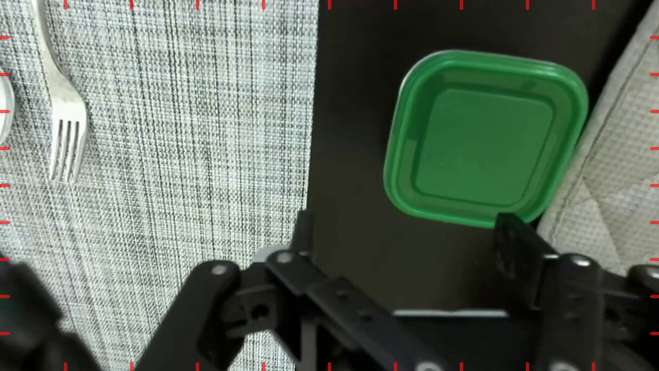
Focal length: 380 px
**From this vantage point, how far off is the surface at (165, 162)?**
24.8 centimetres

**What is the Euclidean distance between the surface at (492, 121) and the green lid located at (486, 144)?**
1.2 centimetres

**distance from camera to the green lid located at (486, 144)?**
19.8 centimetres

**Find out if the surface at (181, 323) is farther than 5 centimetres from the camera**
Yes

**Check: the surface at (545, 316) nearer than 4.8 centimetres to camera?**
No

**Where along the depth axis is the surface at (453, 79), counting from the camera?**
18.6 centimetres

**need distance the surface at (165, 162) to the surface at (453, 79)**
18.4 centimetres

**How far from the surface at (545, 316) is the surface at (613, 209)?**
18.9 centimetres

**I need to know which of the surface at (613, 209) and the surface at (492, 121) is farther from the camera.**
The surface at (613, 209)

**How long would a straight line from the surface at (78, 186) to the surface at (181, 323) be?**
22.5 centimetres

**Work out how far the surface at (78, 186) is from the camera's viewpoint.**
26.1 centimetres

